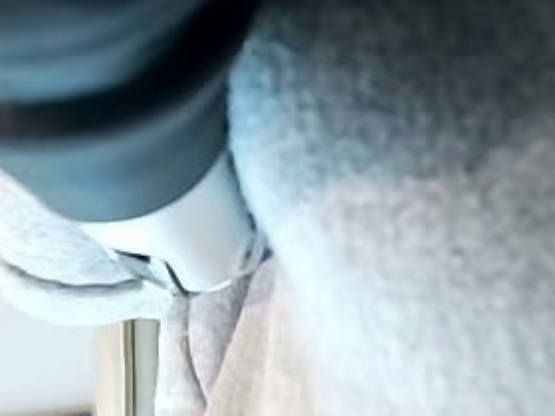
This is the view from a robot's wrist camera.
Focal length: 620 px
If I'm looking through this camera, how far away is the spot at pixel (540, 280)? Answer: It's roughly 78 mm from the lens.
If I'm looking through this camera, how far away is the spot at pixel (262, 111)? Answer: It's roughly 88 mm from the lens.
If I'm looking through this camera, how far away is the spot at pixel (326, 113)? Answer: It's roughly 83 mm from the lens.
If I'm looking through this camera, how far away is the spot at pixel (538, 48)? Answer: It's roughly 73 mm from the lens.
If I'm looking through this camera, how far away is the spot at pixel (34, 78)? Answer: It's roughly 63 mm from the lens.
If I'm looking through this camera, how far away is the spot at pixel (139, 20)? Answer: It's roughly 60 mm from the lens.
